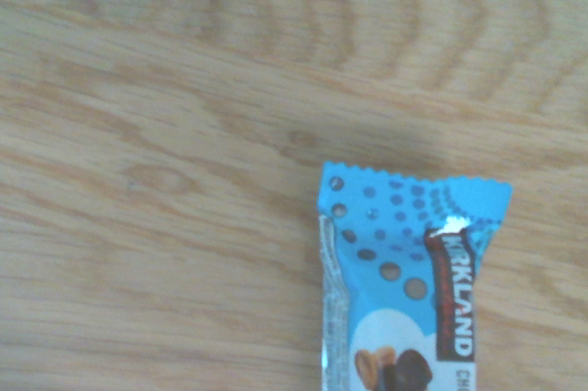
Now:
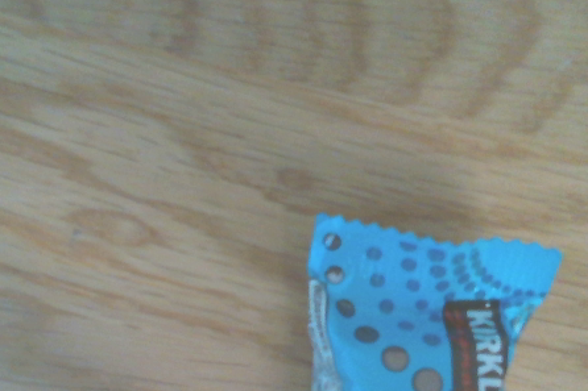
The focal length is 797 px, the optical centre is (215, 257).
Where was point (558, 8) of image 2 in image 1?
[500, 3]
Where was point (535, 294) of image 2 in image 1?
[493, 221]
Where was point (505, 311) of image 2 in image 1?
[471, 235]
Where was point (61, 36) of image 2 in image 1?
[115, 27]
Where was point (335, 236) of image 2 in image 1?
[339, 179]
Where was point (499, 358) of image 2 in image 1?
[468, 269]
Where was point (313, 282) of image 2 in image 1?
[322, 216]
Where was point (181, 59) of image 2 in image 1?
[211, 45]
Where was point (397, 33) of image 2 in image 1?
[379, 23]
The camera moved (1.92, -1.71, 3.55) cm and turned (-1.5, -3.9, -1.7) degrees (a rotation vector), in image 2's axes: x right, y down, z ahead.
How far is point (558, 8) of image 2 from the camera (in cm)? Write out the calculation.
Match in image 1: (500, 3)
Lens distortion: small
With the camera's turn undone = (500, 3) rotated by (1.5, 3.9, 1.7) degrees = (574, -18)
Parallax in y = -18 - 8 = -26 px
Pixels from centre = -18 - 257 = -275 px
Depth = (focal length · move down - pixels from centre · move ahead) / parallax = (797 · (-1.71) - (-275) · 3.55) / (-26) = (-1362.87 - (-976.25)) / (-26) = -386.62 / (-26) = 14.9 cm
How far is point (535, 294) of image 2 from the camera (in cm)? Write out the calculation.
Match in image 1: (493, 221)
Lens distortion: small
With the camera's turn undone = (493, 221) rotated by (1.5, 3.9, 1.7) degrees = (557, 208)
Parallax in y = 208 - 294 = -86 px
Pixels from centre = 208 - 257 = -49 px
Depth = (focal length · move down - pixels from centre · move ahead) / parallax = (797 · (-1.71) - (-49) · 3.55) / (-86) = (-1362.87 - (-173.95)) / (-86) = -1188.92 / (-86) = 13.8 cm
